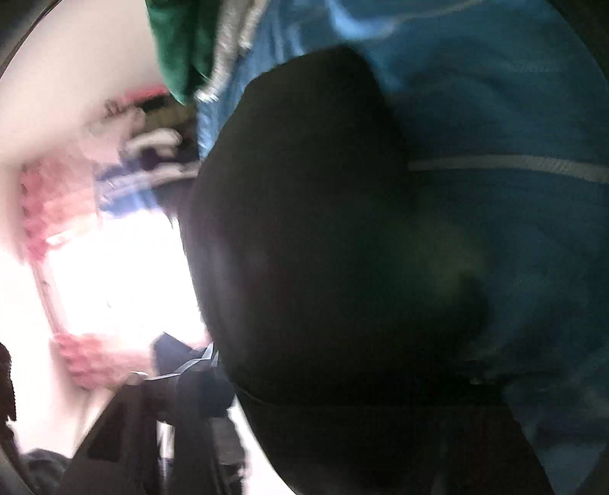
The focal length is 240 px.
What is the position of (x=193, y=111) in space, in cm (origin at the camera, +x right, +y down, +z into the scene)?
(-75.2, -93.1, 126.8)

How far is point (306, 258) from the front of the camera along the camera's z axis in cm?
7.3

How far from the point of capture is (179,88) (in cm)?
34.5

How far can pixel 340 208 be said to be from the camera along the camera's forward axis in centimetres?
6.9

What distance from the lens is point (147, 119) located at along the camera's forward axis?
3.586 ft

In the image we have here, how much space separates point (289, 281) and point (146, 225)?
65.87 inches

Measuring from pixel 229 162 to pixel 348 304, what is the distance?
0.232ft

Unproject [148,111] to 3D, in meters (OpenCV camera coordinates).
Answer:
(-0.969, -0.861, 1.044)

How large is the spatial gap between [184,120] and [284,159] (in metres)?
1.68

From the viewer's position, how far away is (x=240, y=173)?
0.09 m

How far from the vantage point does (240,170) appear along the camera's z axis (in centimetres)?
8.5

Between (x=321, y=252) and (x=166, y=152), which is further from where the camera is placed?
(x=166, y=152)

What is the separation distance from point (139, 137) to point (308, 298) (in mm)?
1656

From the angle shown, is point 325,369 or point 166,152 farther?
point 166,152

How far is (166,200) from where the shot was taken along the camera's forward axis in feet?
4.03

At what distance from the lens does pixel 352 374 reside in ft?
0.22

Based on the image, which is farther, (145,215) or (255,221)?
(145,215)
